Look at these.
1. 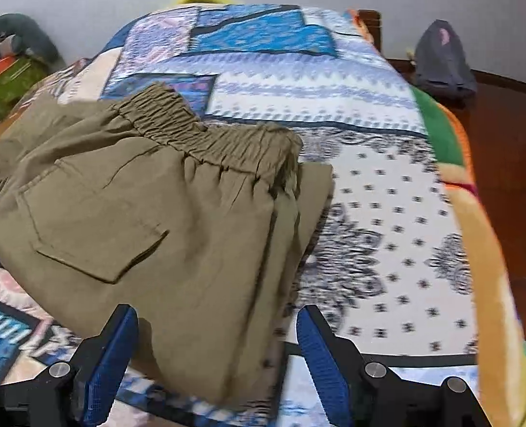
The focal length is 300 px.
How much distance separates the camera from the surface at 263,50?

33.6 centimetres

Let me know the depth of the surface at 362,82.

30.0 centimetres

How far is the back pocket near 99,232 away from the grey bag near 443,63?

149.4 centimetres

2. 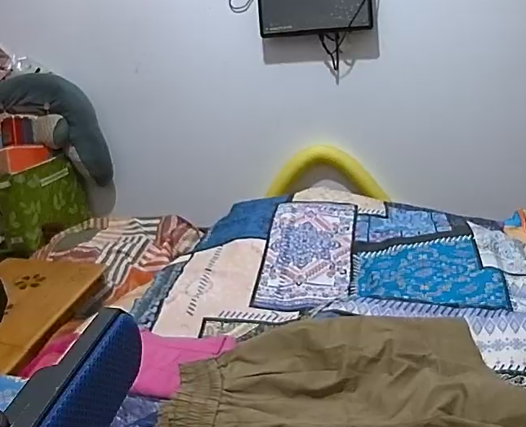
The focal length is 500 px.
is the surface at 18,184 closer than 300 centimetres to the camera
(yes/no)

Yes

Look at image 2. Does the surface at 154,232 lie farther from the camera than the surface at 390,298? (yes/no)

Yes

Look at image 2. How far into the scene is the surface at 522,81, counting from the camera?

156.9 centimetres

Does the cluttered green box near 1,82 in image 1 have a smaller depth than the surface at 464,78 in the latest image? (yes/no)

Yes

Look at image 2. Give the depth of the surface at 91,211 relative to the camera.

214.1 centimetres

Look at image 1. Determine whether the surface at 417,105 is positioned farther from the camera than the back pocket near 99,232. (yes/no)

Yes

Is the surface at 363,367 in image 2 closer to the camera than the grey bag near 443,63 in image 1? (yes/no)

Yes

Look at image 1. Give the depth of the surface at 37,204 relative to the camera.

15.4 centimetres

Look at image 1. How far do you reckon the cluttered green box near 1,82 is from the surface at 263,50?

157.2 centimetres

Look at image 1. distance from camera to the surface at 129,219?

15.3 centimetres

